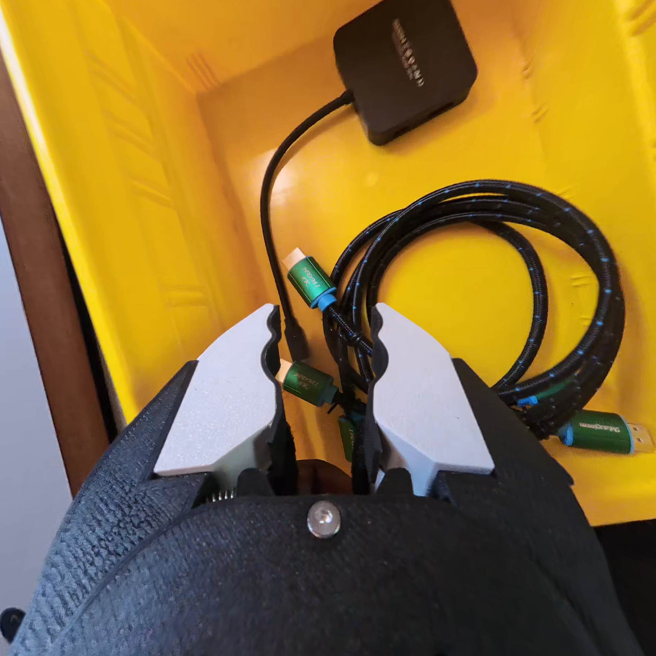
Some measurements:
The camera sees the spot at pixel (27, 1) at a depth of 0.090 m.
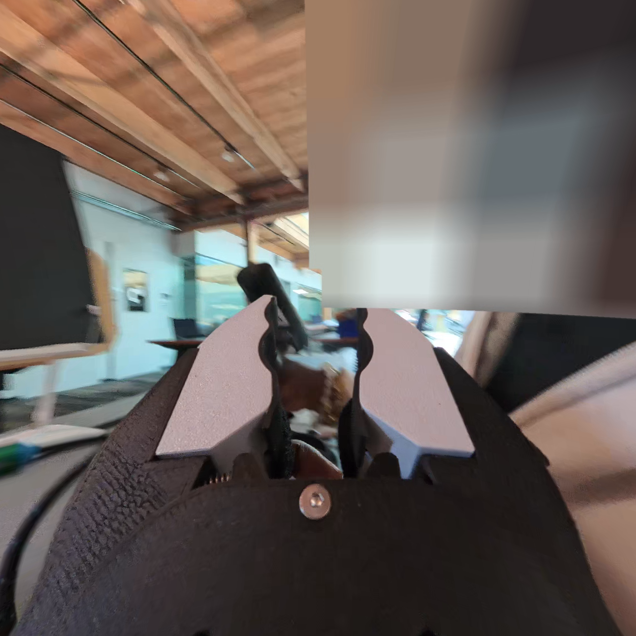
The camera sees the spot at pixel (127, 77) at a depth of 2.723 m.
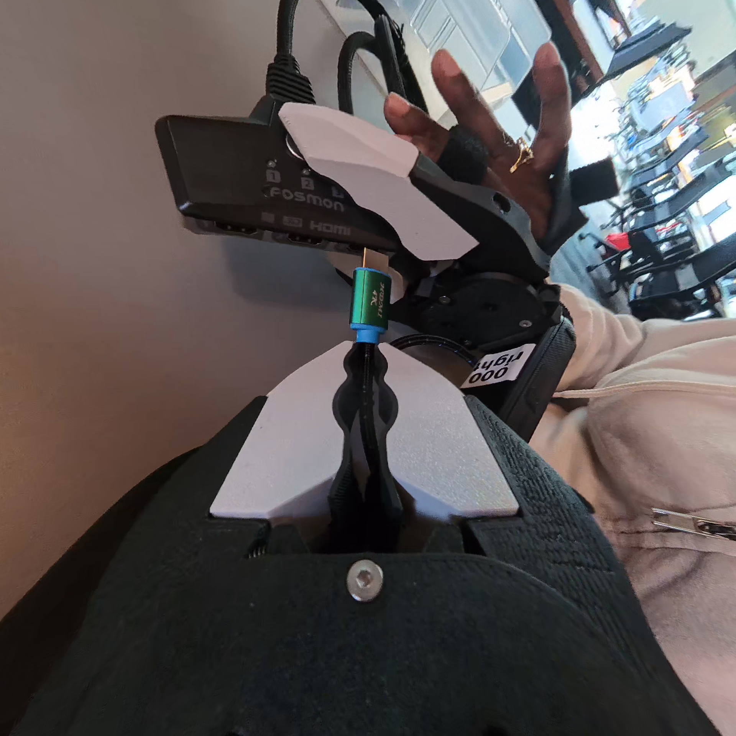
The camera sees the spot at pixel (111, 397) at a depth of 0.118 m.
